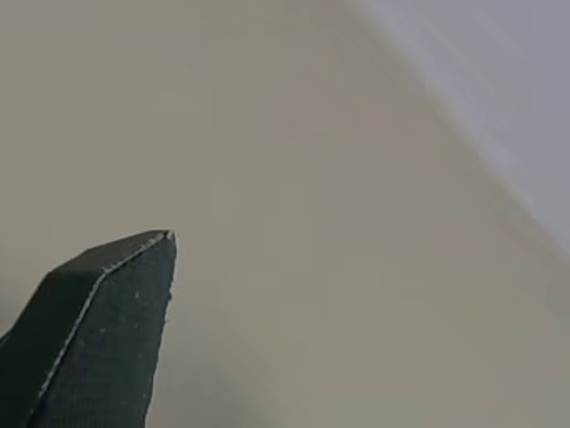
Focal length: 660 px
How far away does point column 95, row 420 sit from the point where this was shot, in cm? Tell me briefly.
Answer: About 7.3 centimeters.
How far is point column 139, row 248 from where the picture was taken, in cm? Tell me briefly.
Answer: I'd estimate 8.9 centimeters.
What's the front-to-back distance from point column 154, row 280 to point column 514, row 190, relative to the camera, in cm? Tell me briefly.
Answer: I'd say 52.2 centimeters.
